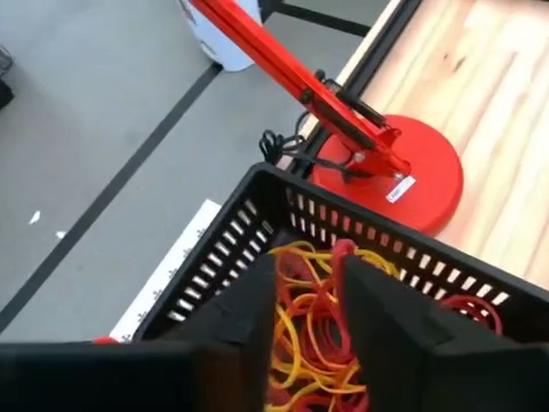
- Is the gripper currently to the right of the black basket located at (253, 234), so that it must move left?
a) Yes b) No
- a) Yes
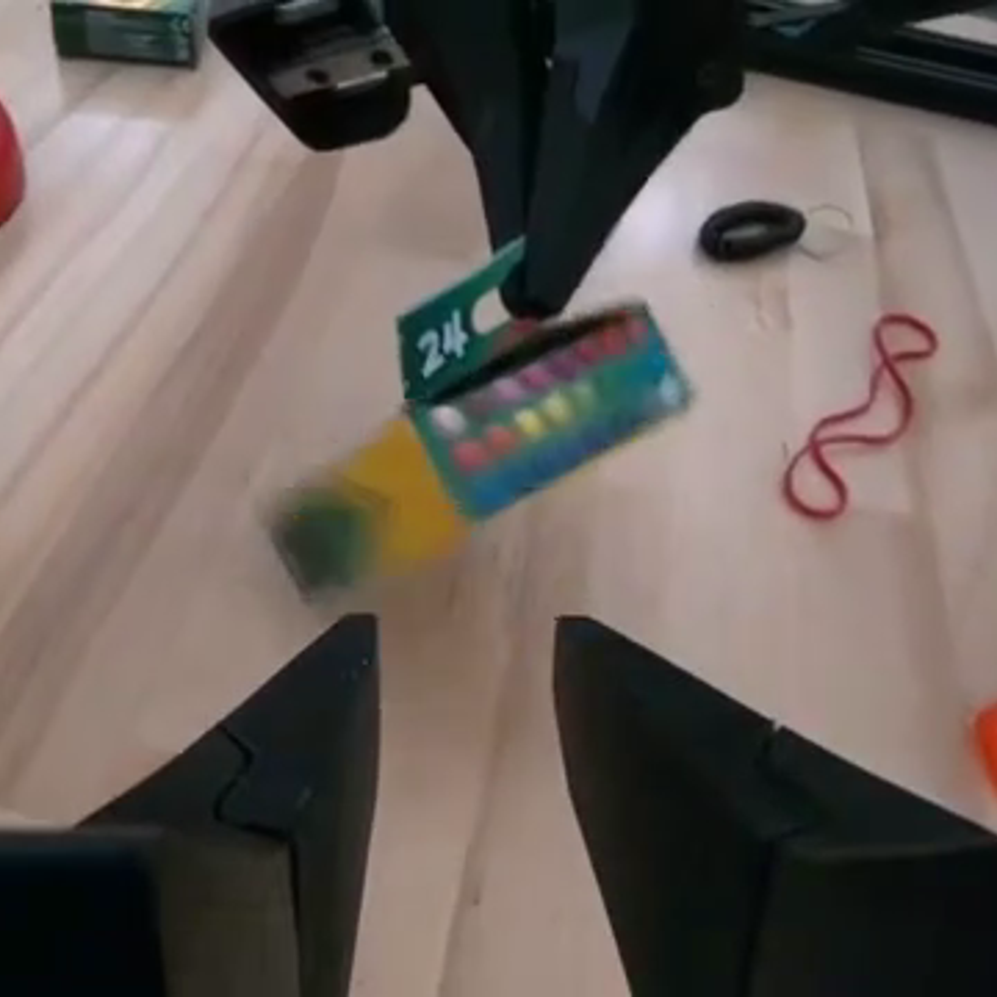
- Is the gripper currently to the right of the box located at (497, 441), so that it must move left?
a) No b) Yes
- a) No
